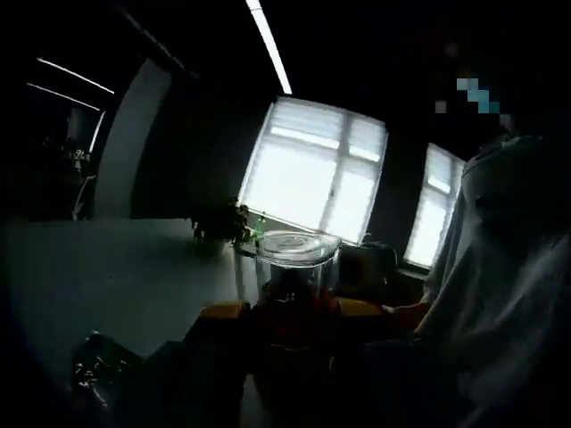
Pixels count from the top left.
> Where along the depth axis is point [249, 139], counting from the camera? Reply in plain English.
Close to 8.4 ft.
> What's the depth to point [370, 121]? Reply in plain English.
Approximately 7.8 ft.
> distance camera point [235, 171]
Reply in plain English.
I'd say 8.4 ft.
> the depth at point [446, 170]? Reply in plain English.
Point [446, 170] sits about 6.9 ft away.
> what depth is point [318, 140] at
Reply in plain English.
The depth is 8.2 ft.
